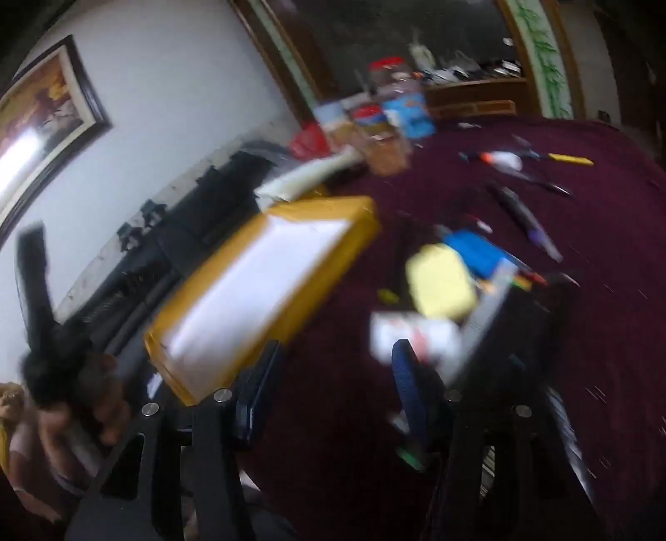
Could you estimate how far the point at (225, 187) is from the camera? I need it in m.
1.276 m.
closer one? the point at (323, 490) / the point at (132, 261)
The point at (323, 490).
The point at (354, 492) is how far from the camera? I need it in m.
0.120 m.
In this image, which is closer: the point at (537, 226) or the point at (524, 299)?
The point at (524, 299).
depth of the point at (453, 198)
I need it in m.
0.316 m.
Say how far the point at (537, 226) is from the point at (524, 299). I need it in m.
0.108 m.
